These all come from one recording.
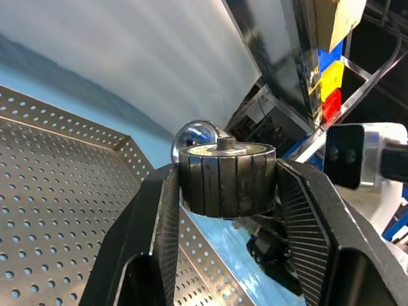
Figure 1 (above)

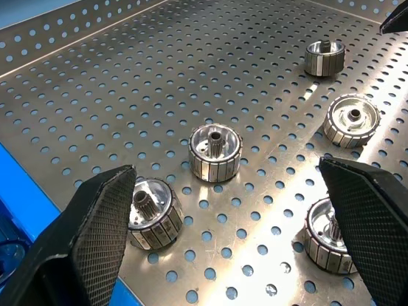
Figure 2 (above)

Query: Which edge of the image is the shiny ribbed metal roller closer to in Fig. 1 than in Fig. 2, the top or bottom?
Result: Bottom
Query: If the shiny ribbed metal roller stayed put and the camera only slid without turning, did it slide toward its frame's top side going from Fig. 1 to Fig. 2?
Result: No
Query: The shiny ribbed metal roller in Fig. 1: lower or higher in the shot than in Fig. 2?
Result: Lower
